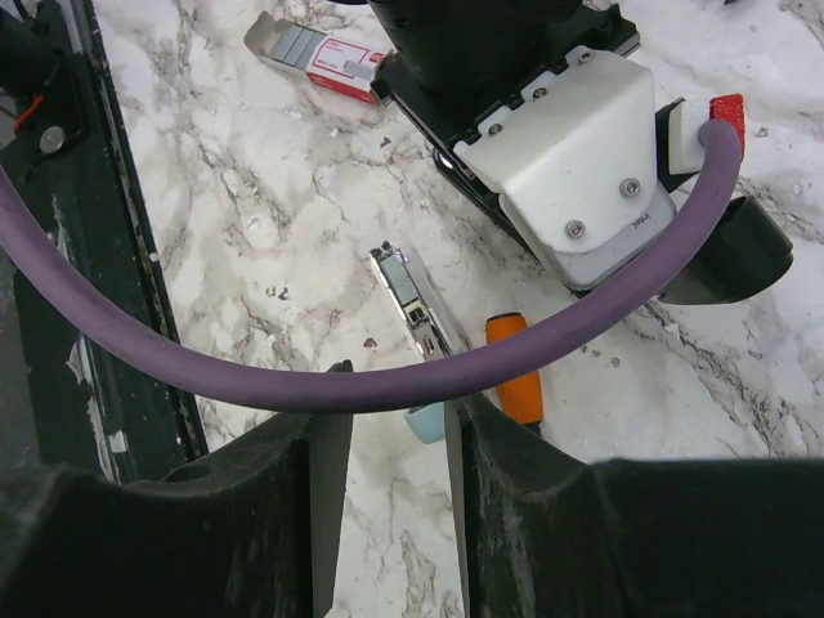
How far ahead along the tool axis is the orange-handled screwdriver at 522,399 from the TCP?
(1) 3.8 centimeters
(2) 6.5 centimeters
(2)
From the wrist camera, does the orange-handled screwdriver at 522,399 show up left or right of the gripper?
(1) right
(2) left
(1)
